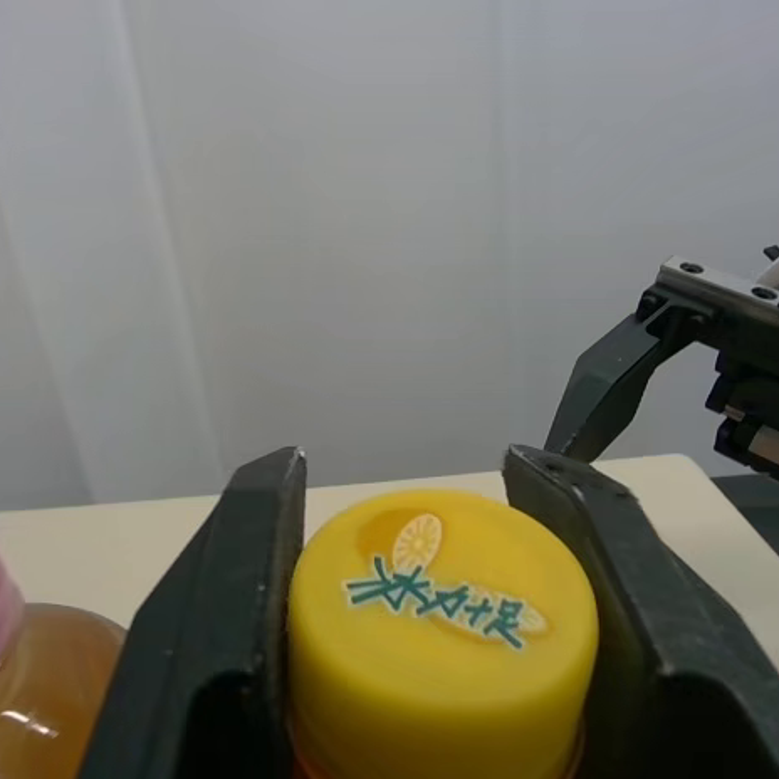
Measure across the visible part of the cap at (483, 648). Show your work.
Real size ≈ 2.9 cm
Edges: (289, 648), (595, 648)
Size in the image = 595 - 289 = 306 px
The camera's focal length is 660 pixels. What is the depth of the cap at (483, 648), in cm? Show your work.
Depth = focal length × real size / size in the image = 660 × 2.9 / 306 = 6.3 cm
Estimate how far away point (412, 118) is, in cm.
79.1
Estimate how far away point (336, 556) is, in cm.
7.1
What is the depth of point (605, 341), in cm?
17.1
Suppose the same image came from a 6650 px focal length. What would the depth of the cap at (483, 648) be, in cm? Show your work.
Depth = focal length × real size / size in the image = 6650 × 2.9 / 306 = 63.0 cm
